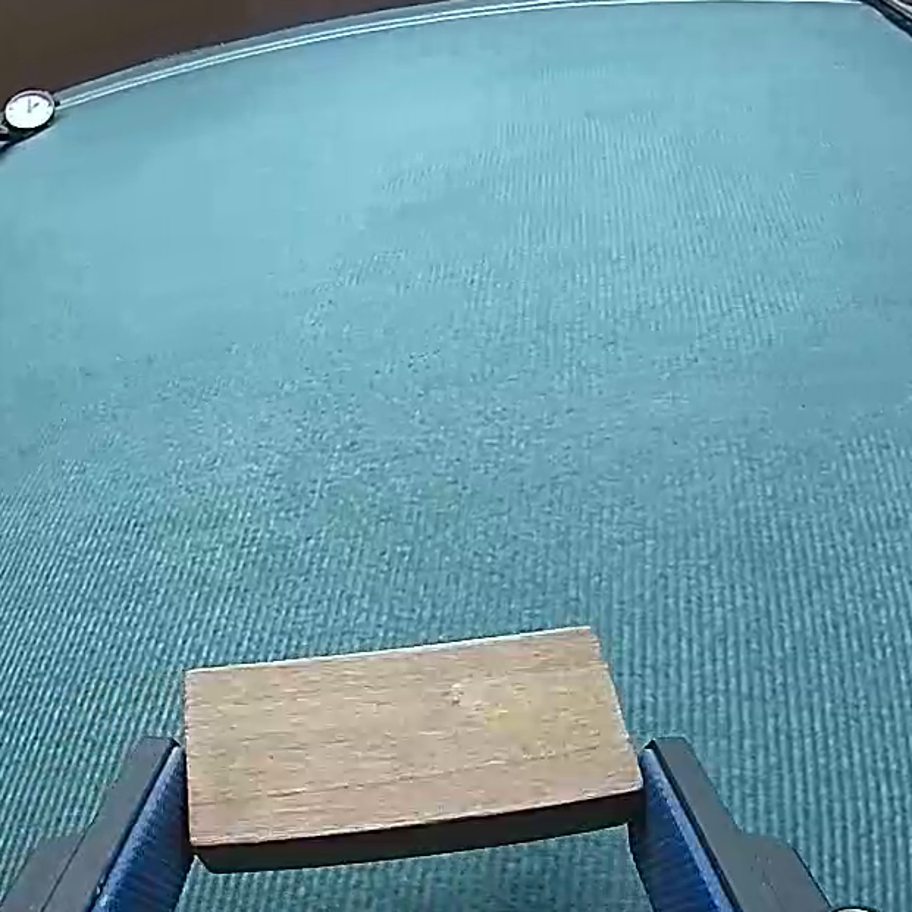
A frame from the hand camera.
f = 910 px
the brown wooden block at <491, 740> depth from viewpoint: 116 millimeters.
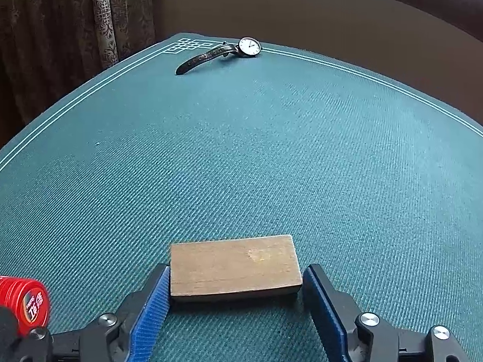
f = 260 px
the can depth from viewpoint: 89 millimeters.
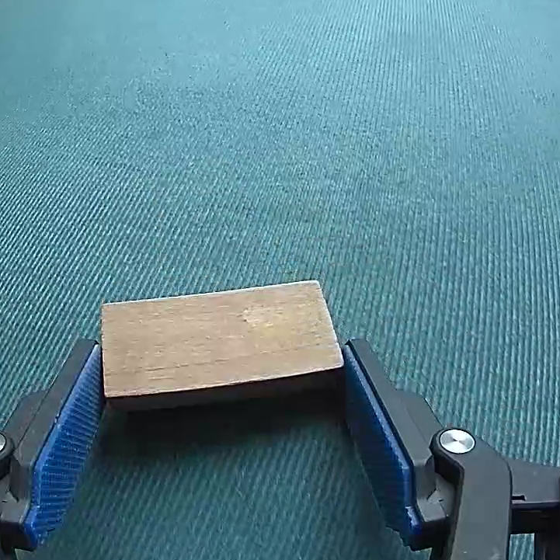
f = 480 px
the brown wooden block depth from viewpoint: 113 millimeters.
